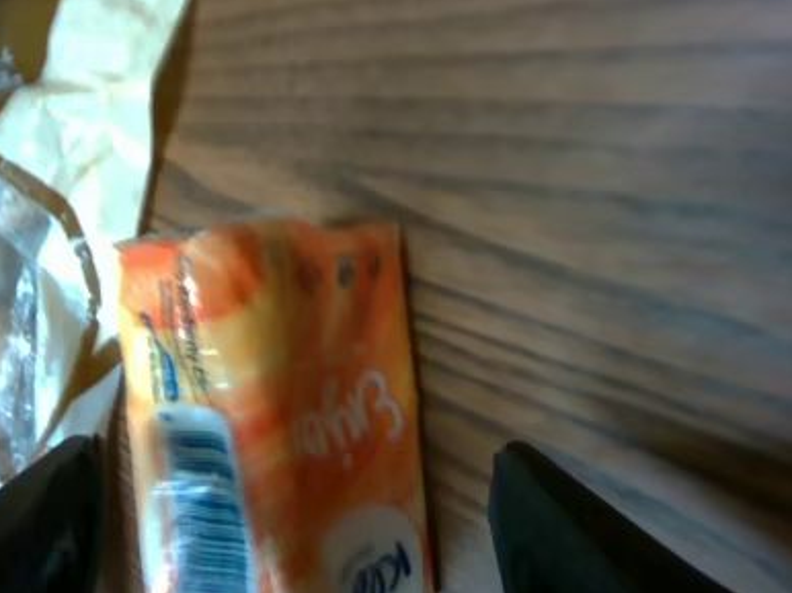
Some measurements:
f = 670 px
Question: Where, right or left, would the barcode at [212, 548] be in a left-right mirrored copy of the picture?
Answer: Right

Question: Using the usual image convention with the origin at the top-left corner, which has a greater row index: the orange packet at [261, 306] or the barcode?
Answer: The barcode

